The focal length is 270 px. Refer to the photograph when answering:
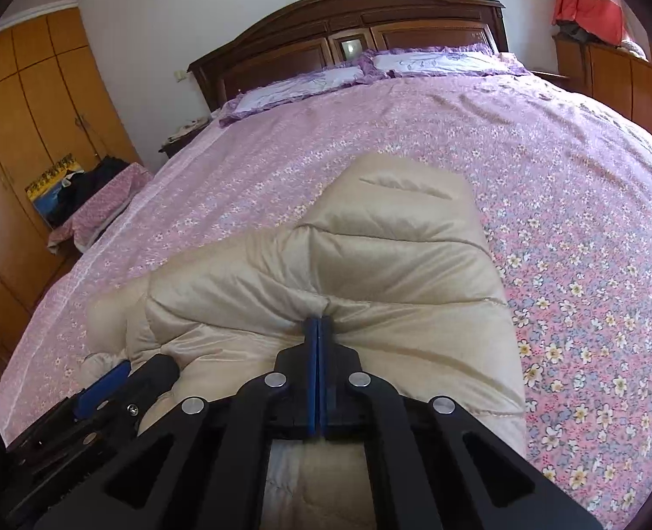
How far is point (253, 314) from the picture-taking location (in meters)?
0.114

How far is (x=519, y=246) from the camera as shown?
150 mm

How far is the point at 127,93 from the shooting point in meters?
1.378

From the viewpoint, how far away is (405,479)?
0.136 feet

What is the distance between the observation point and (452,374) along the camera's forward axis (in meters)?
0.082

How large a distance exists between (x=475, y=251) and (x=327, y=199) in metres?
0.074

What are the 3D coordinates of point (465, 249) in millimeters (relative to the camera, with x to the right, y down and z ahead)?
(63, -7, 109)

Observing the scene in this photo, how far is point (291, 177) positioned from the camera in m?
0.321

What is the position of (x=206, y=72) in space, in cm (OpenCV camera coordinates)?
(-79.1, -128.8, 131.2)

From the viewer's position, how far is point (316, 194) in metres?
0.270

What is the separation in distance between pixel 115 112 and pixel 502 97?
2.584m

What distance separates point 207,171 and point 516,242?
0.587 meters

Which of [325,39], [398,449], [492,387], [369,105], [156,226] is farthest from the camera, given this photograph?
[325,39]

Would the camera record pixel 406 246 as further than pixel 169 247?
No

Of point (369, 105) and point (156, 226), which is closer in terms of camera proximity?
point (156, 226)

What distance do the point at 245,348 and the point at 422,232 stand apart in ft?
0.307

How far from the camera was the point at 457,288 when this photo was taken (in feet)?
0.339
